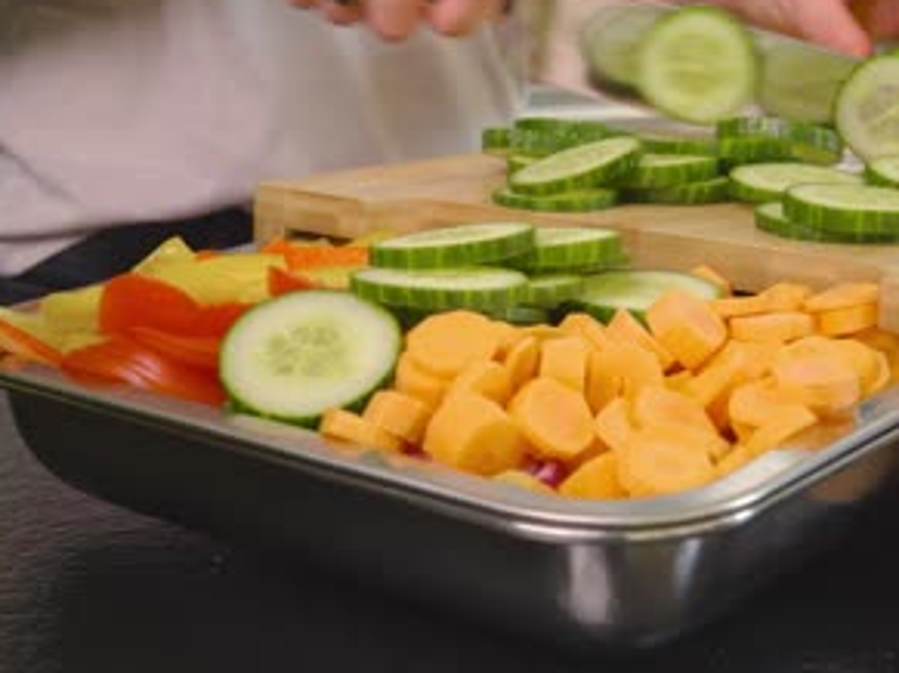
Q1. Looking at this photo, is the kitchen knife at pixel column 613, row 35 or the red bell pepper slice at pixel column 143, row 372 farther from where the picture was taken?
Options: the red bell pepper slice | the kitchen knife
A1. the kitchen knife

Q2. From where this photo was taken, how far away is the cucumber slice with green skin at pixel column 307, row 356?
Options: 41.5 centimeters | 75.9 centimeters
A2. 75.9 centimeters

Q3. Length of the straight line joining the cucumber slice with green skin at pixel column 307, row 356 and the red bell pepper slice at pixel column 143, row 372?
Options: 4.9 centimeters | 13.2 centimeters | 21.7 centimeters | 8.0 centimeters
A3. 4.9 centimeters

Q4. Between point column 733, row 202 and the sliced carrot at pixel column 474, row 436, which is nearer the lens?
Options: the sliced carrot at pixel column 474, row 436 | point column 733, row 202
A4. the sliced carrot at pixel column 474, row 436

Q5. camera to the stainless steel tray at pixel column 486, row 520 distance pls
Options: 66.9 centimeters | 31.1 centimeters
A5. 66.9 centimeters

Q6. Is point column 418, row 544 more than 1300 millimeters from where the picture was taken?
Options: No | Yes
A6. No

